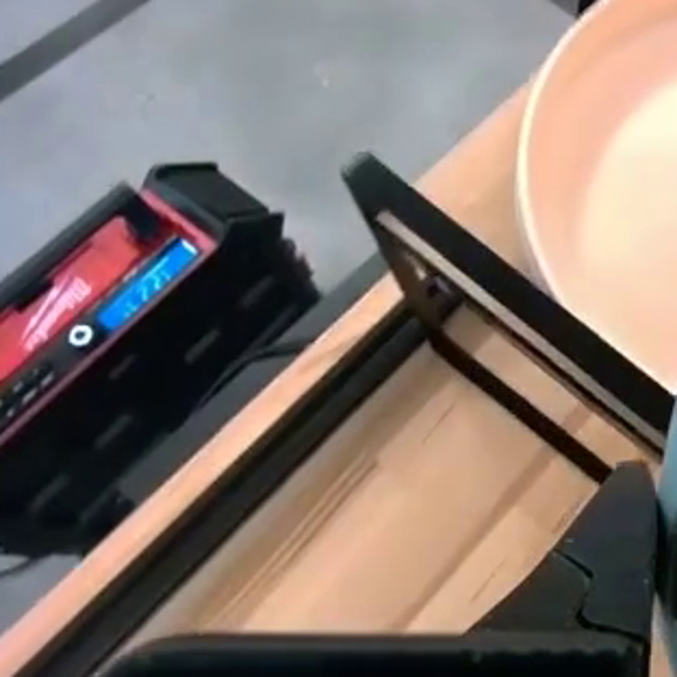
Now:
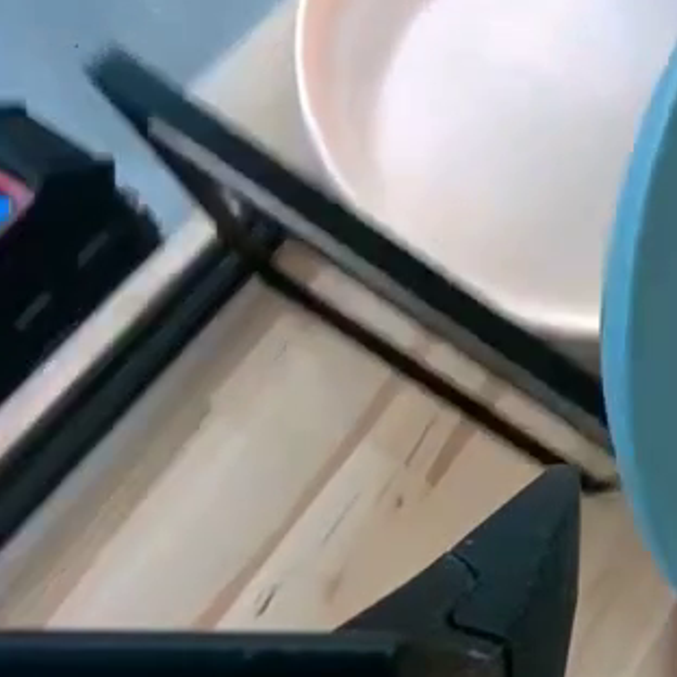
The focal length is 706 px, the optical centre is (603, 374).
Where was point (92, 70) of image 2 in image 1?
[344, 172]
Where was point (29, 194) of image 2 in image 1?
[213, 242]
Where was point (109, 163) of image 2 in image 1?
[279, 216]
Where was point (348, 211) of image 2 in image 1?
[562, 309]
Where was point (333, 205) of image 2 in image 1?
[549, 302]
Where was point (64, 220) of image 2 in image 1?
[236, 265]
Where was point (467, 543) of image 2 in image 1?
on the gripper
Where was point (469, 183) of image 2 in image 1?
[662, 278]
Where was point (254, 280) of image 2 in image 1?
[426, 346]
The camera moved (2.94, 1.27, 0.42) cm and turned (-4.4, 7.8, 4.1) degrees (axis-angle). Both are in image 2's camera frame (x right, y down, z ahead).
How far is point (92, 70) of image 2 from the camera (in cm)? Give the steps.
Same point in image 1: (344, 172)
Lens distortion: too large to triangulate
Depth ≈ 19.2 cm
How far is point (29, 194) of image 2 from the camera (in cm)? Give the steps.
Same point in image 1: (213, 242)
Lens distortion: too large to triangulate
Depth ≈ 78.5 cm
